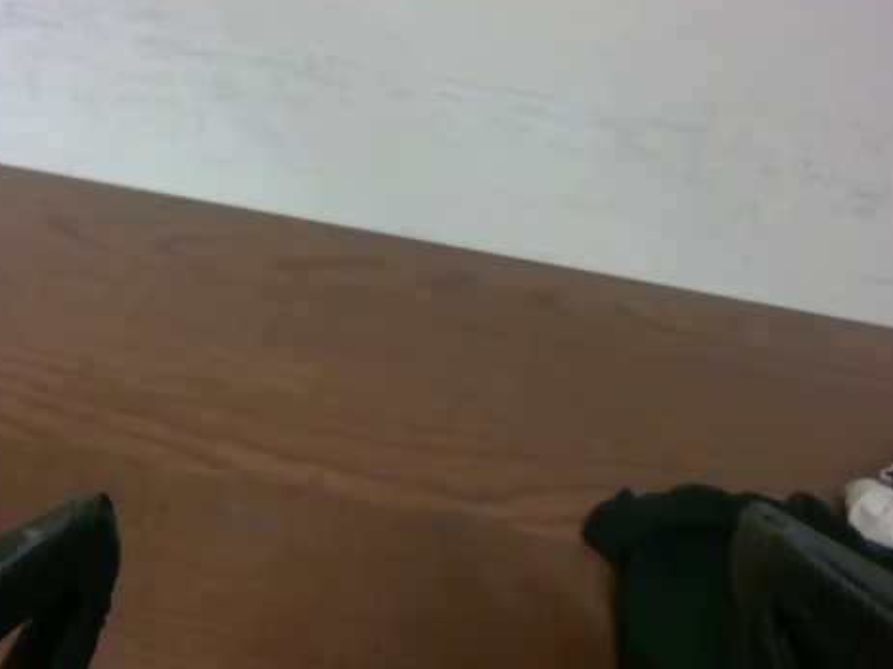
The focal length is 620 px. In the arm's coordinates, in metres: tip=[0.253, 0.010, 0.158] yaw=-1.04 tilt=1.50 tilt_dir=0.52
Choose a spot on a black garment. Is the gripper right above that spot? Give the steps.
Black garment: at (658, 533)
Where the gripper would land: below the picture
Offset right in the picture ~ 0.125 m
Offset up in the picture ~ 0.142 m
Picture right, in the arm's axes = (cos(yaw), sin(yaw)) = (cos(-1.04), sin(-1.04)) = (0.506, -0.862)
Picture up, in the arm's axes = (-sin(yaw), cos(yaw)) = (0.862, 0.506)
Move = offset right * picture right + offset up * picture up = 0.125 * (0.506, -0.862) + 0.142 * (0.862, 0.506) = (0.186, -0.036) m
Target = tip + move = (0.253, 0.010) + (0.186, -0.036) = (0.439, -0.026) m
Distance to move = sqrt(0.186**2 + (-0.036)**2) = 0.189 m
Lined up (within 0.02 m)? 0.189 >= 0.02, so no
